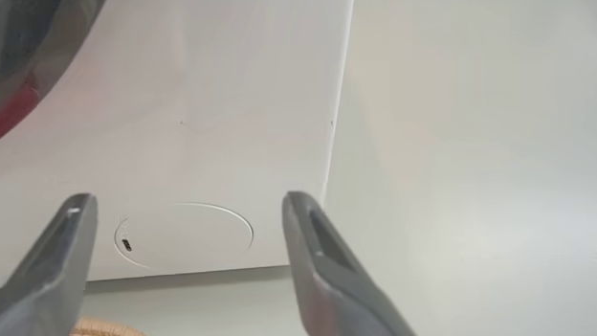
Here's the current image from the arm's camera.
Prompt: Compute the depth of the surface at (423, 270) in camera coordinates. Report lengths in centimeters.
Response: 51 centimeters

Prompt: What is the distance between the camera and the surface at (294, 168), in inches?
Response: 13 inches

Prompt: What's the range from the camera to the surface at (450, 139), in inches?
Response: 25 inches

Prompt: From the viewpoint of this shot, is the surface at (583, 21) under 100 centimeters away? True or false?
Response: true

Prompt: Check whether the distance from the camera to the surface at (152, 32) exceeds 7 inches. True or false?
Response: true

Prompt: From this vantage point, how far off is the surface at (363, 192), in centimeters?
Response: 58 centimeters

